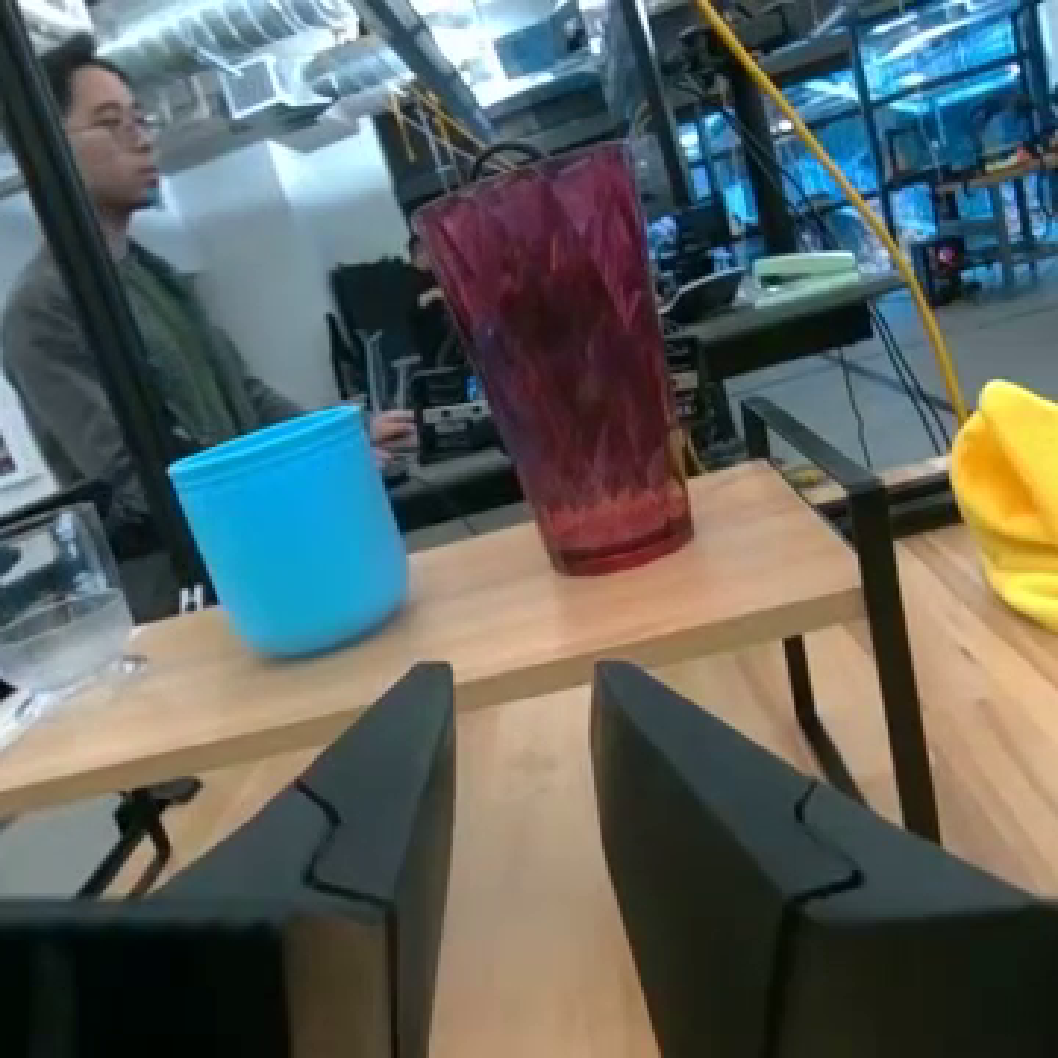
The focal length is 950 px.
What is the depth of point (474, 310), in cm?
37.4
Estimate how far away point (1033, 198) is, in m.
4.538
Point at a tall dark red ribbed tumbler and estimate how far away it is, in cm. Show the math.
Pixel: (533, 236)
Endpoints: (514, 170), (644, 560)
Apparent span = √((644 - 514)² + (560 - 170)²) = 411 px
Real span ≈ 15.8 cm
Distance from the camera = focal length × real span / apparent span = 950 × 15.8 / 411 = 36.5 cm
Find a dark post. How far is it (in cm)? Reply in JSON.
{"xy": [121, 354], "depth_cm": 78.1}
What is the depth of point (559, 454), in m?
0.378
